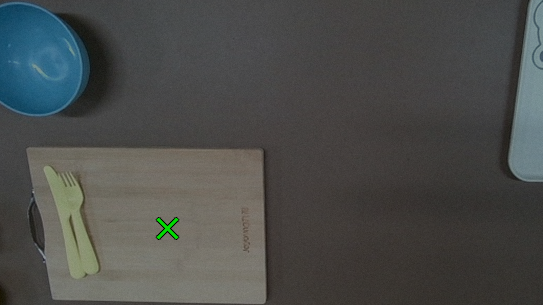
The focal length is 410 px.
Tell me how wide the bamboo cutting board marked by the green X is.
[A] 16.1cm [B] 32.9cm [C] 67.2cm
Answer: B
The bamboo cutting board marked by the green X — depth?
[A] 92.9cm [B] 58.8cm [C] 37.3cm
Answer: B
